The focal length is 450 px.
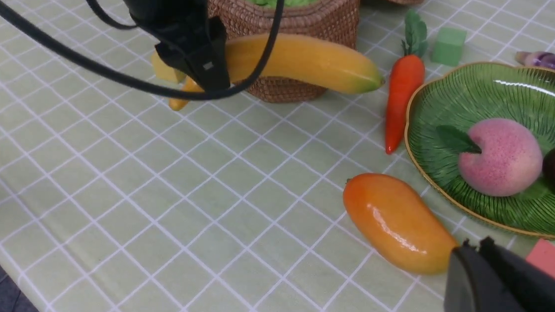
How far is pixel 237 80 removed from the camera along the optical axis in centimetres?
43.6

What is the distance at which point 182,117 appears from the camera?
57.8 cm

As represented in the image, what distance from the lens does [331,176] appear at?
0.50m

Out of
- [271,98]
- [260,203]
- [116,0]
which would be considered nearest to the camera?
[260,203]

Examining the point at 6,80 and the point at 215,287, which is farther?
the point at 6,80

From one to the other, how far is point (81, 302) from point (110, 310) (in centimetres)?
2.9

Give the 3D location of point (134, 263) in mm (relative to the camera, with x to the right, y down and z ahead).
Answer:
(-138, 104, 443)

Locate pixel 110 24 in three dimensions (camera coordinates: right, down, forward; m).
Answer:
(-0.126, -0.100, 0.353)

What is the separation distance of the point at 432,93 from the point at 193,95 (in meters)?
0.32

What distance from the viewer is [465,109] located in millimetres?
546

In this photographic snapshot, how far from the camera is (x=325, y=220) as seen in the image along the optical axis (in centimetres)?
46.0

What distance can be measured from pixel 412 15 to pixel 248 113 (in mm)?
259

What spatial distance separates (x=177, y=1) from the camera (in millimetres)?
330

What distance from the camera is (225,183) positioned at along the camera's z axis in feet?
1.65

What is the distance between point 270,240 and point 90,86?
1.159ft

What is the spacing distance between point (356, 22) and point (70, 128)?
37.8 centimetres

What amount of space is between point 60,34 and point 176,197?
0.40 metres

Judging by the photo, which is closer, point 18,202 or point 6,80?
point 18,202

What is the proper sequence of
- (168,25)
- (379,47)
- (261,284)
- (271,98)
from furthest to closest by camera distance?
1. (379,47)
2. (271,98)
3. (261,284)
4. (168,25)

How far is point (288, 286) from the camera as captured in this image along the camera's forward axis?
1.360 ft

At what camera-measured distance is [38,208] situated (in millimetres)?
497

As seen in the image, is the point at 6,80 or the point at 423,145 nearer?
the point at 423,145

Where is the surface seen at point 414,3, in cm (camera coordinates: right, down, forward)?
(18.4, -20.6, 60.9)
